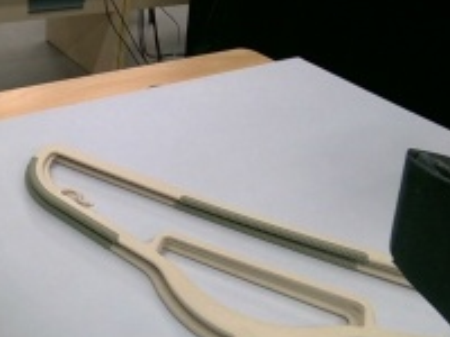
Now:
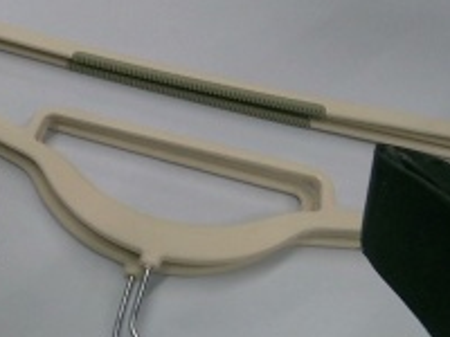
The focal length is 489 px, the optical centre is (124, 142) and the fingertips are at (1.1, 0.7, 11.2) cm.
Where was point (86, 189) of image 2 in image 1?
[192, 290]
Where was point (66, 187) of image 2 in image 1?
[177, 285]
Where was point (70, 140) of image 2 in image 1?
[178, 257]
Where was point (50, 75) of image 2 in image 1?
[164, 211]
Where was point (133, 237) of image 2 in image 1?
[227, 325]
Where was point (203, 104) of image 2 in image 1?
[274, 244]
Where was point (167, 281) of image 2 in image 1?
out of view
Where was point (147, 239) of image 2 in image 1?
[237, 328]
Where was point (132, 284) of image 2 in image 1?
out of view
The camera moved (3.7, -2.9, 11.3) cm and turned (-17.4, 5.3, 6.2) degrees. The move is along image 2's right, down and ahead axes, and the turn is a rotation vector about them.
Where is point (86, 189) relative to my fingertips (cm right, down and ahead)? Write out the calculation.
Match in image 1: (192, 290)
Lens distortion: small
Corrected for the turn = (192, 290) rotated by (17.4, -5.3, -6.2) degrees = (151, 131)
Parallax in x = 151 - 86 = 65 px
Pixels from centre = 151 - 124 = 27 px
Depth = (focal length * move right - pixels from centre * move ahead) / parallax = (489 * 3.7 - 27 * 11.3) / 65 = (1809.3 - 305.1) / 65 = 1504.2 / 65 = 23.1 cm
Right of the camera = (x - centre x) * depth / focal length = (86 - 124) * 23.1 / 489 = -1.8 cm
Down from the camera = (y - centre y) * depth / focal length = (189 - 142) * 23.1 / 489 = 2.2 cm
Offset = (right, down, depth) - fingertips = (-1.8, 2.2, 23.1) - (1.1, 0.7, 11.2) = (-2.9, 1.5, 11.9) cm
Is that point where the fingertips would close? no
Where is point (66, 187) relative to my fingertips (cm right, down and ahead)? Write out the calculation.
Match in image 1: (177, 285)
Lens distortion: small
Corrected for the turn = (177, 285) rotated by (17.4, -5.3, -6.2) degrees = (137, 129)
Parallax in x = 137 - 66 = 71 px
Pixels from centre = 137 - 124 = 13 px
Depth = (focal length * move right - pixels from centre * move ahead) / parallax = (489 * 3.7 - 13 * 11.3) / 71 = (1809.3 - 146.9) / 71 = 1662.4 / 71 = 23.4 cm
Right of the camera = (x - centre x) * depth / focal length = (66 - 124) * 23.4 / 489 = -2.8 cm
Down from the camera = (y - centre y) * depth / focal length = (187 - 142) * 23.4 / 489 = 2.2 cm
Offset = (right, down, depth) - fingertips = (-2.8, 2.2, 23.4) - (1.1, 0.7, 11.2) = (-3.9, 1.5, 12.2) cm
Is that point where the fingertips would close? no
